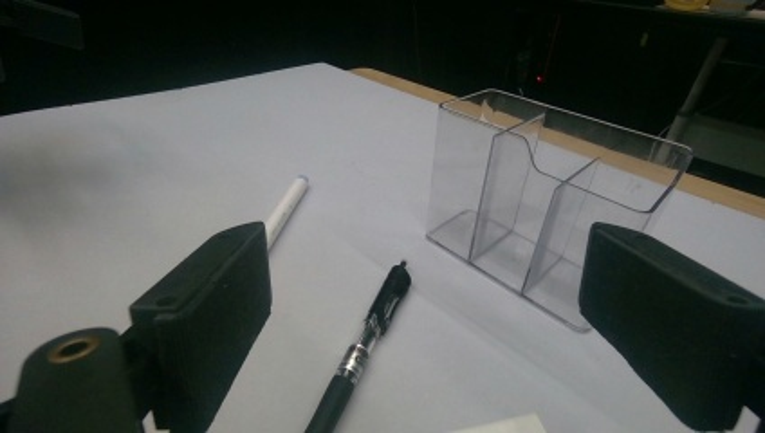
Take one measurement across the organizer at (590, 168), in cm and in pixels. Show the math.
Real span: about 11.4 cm
Opposite edges: (482, 270), (577, 115)
Apparent span = sqrt((577 - 482)^2 + (270 - 115)^2) = 182 px
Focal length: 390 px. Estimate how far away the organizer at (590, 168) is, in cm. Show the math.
Distance from the camera = focal length * real span / apparent span = 390 * 11.4 / 182 = 24.4 cm
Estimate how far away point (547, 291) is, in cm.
23.2
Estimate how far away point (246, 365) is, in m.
0.200
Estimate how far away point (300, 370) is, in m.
0.200
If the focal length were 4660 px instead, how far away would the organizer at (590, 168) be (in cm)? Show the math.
Distance from the camera = focal length * real span / apparent span = 4660 * 11.4 / 182 = 291.9 cm
